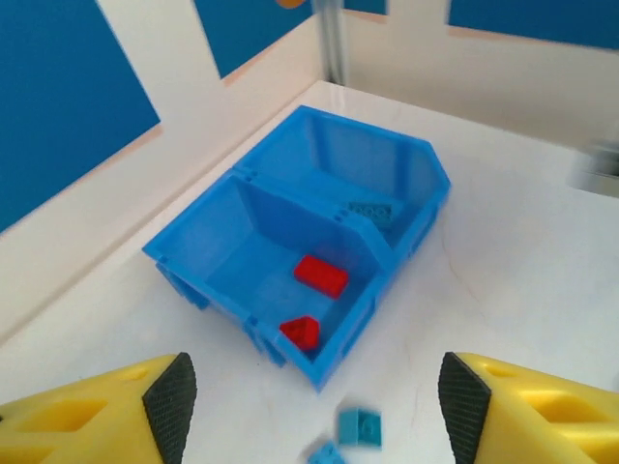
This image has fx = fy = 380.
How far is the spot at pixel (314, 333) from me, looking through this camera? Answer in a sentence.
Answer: In camera coordinates, the spot at pixel (314, 333) has a depth of 42.3 centimetres.
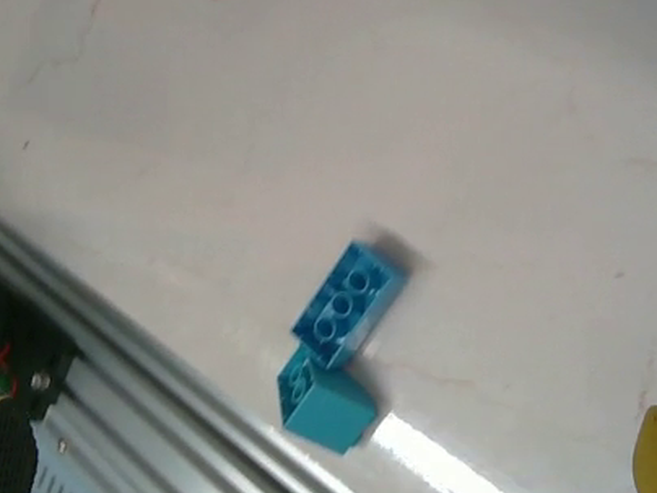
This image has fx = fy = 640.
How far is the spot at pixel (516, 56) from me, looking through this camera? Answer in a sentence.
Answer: In camera coordinates, the spot at pixel (516, 56) has a depth of 32.7 centimetres.
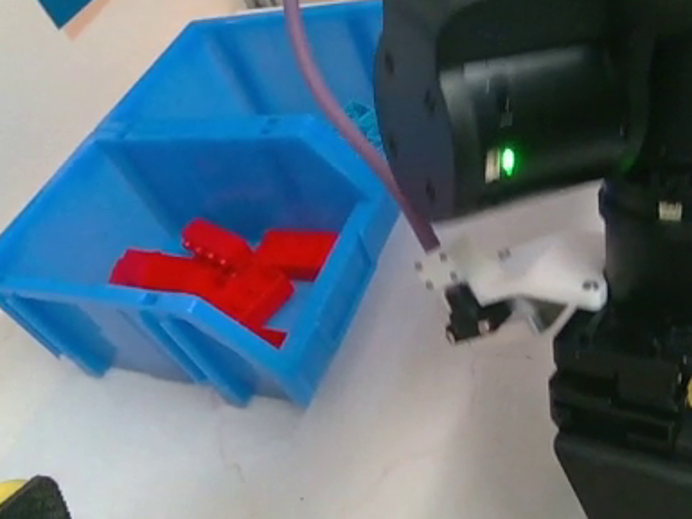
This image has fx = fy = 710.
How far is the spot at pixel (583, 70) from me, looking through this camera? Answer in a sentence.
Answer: In camera coordinates, the spot at pixel (583, 70) has a depth of 17.7 centimetres.
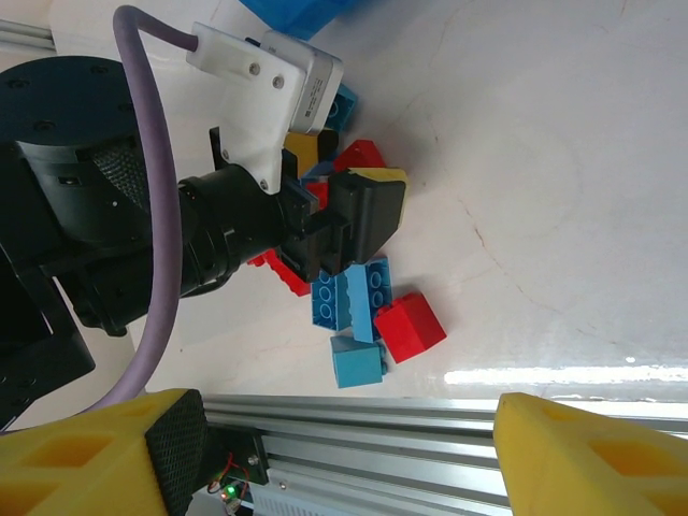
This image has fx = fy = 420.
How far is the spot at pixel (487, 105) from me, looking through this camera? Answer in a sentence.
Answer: In camera coordinates, the spot at pixel (487, 105) has a depth of 27.4 centimetres.
